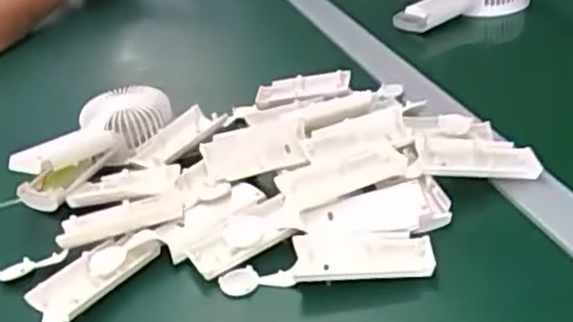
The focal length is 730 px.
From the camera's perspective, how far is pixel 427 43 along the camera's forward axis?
2.695 ft

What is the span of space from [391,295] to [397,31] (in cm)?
43.8

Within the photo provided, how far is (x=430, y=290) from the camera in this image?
1.474 ft

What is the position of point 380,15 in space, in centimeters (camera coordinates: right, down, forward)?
(14.0, -21.7, 109.9)

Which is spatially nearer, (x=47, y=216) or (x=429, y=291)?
(x=429, y=291)

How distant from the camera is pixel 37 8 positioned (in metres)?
1.219

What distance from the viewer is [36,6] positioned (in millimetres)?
1224

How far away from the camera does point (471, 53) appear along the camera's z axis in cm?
84.7

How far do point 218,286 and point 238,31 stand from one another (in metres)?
0.612

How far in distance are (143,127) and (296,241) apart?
0.232 metres

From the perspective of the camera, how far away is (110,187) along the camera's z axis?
0.583 m

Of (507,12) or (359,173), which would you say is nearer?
(359,173)

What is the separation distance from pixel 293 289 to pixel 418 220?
3.70 inches

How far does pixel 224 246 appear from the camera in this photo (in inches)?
19.88

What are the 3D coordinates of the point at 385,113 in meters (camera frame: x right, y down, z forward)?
(0.078, -0.037, 0.575)

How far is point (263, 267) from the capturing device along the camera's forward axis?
488mm

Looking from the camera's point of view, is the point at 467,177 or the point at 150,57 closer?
the point at 467,177

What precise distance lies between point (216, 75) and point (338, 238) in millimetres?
636

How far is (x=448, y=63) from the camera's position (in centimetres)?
85.1

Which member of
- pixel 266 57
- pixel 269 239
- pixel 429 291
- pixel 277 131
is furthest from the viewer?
pixel 266 57

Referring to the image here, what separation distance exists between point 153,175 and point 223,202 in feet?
0.231

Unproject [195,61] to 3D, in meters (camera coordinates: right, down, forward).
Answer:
(-0.134, -0.147, 1.085)

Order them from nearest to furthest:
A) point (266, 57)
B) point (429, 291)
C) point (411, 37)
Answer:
point (429, 291), point (411, 37), point (266, 57)
